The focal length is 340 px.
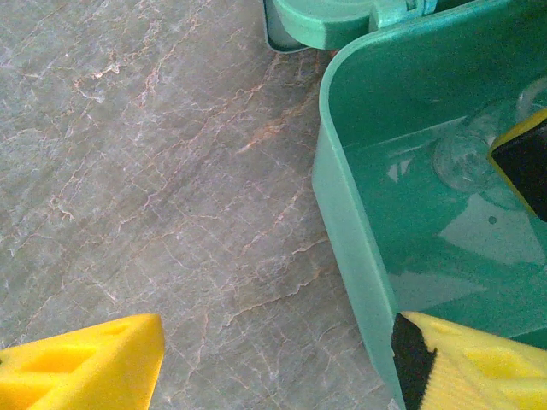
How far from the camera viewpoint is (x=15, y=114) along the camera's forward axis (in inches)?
9.75

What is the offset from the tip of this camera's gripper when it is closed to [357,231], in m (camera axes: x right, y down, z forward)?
(0.028, -0.026, 0.016)

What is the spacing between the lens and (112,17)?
0.253m

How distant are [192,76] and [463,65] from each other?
17.3cm

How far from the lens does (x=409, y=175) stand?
221 mm

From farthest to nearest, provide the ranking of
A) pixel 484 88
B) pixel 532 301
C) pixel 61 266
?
pixel 61 266 > pixel 532 301 > pixel 484 88

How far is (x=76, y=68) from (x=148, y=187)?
109mm

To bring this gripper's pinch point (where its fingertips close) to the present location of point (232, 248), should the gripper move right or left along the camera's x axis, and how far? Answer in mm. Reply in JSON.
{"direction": "left", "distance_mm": 26}

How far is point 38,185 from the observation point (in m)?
0.240

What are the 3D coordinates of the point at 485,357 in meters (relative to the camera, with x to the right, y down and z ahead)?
(0.045, 0.031, 0.069)

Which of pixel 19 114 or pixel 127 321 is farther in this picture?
pixel 19 114

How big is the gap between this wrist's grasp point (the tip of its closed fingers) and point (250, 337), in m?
0.135

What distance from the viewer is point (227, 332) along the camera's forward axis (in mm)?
219

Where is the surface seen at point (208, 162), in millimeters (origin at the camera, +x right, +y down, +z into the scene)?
(-43, -30, 234)

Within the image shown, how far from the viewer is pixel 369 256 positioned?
102 millimetres

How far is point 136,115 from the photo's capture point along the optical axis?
0.793 ft

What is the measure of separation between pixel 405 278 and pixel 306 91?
14.2cm

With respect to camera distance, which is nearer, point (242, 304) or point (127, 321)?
point (127, 321)

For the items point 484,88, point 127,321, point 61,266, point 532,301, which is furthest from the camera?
point 61,266

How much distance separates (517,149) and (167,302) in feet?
0.676

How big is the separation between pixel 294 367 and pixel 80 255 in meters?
0.163

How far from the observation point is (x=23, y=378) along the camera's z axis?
0.198ft

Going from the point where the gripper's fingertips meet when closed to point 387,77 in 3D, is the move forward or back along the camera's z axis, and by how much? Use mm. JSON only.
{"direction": "forward", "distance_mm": 54}

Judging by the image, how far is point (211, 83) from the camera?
0.241 metres

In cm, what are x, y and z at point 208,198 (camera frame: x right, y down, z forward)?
(-4.1, -0.5, 23.1)

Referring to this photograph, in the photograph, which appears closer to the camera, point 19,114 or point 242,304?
point 242,304

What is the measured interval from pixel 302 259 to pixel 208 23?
18.5 centimetres
